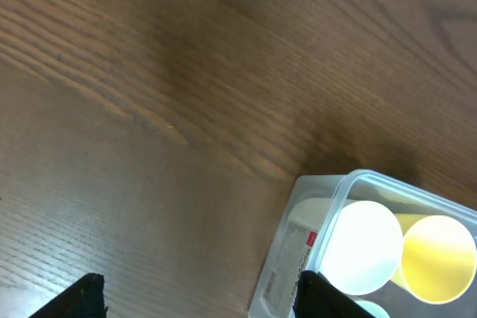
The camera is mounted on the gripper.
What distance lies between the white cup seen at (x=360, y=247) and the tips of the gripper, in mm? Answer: 229
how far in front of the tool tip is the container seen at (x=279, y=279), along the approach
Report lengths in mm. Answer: 157
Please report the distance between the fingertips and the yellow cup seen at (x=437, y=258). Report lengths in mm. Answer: 305
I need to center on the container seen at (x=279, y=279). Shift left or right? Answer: right
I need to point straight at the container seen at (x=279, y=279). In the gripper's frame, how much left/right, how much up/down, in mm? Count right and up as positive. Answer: 78, -147
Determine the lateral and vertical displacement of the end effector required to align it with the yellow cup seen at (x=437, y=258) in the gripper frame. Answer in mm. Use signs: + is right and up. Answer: 221, -130
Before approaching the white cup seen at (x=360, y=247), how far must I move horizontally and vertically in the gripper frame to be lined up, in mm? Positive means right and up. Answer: 138, -105
